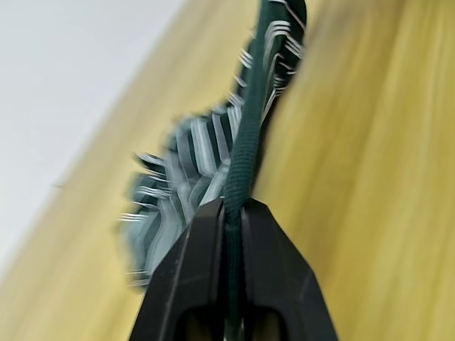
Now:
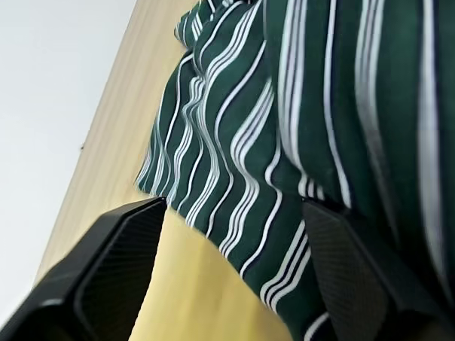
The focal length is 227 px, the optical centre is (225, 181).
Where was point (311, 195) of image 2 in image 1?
moved
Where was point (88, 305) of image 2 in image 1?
on the gripper
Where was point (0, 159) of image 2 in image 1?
out of view
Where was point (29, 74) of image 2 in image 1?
[34, 118]
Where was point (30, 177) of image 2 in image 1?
[2, 219]
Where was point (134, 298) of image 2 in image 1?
on the gripper
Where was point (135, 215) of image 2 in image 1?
on the gripper
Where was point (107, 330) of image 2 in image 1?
on the gripper
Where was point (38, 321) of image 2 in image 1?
on the gripper
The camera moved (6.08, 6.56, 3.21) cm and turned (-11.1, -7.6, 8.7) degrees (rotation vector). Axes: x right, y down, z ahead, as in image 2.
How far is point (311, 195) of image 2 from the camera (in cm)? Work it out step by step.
Same point in image 1: it moved, so can't triangulate
Estimated depth ≈ 9.3 cm
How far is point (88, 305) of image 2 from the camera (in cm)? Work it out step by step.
Same point in image 1: it moves with the camera, so can't triangulate
Estimated depth ≈ 5.1 cm
